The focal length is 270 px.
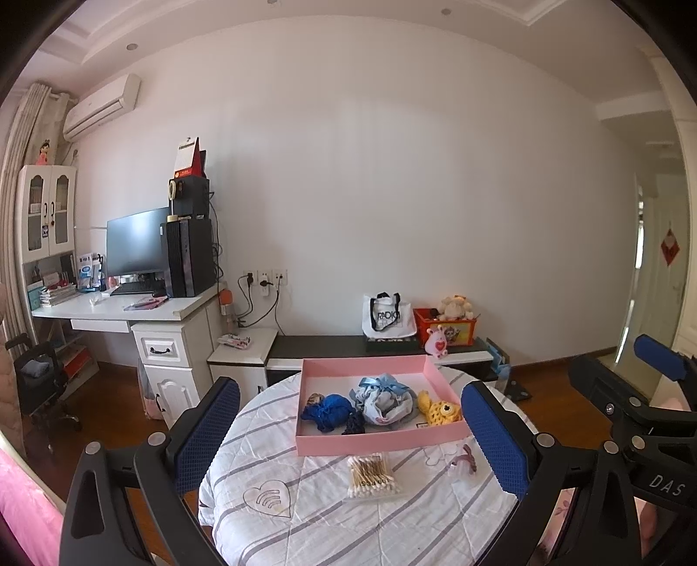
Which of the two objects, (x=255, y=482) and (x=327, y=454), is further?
(x=327, y=454)

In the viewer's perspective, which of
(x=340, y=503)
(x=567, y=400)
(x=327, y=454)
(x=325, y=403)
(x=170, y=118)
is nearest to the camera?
(x=340, y=503)

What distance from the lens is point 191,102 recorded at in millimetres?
1138

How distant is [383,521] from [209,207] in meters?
1.609

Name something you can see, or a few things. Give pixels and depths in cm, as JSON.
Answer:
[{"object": "light blue ribbon", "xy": [374, 382], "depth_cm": 47.6}, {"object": "round eye", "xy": [446, 408], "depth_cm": 44.7}]

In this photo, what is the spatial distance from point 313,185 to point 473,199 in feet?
3.120

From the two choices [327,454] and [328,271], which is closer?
[327,454]

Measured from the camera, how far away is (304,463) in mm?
365

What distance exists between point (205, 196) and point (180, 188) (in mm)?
175

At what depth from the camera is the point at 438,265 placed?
5.113 ft

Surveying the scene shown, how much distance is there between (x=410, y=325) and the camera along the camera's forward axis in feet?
4.847

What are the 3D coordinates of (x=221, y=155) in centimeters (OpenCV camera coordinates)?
(-73.1, -88.0, 127.7)

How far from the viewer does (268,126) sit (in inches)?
49.46

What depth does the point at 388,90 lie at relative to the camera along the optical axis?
4.047ft

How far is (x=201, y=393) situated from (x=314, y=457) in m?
1.018

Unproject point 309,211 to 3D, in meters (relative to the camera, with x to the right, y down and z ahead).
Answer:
(-0.213, -0.525, 1.417)

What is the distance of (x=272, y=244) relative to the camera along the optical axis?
1.450m

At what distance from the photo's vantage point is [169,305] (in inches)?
41.28
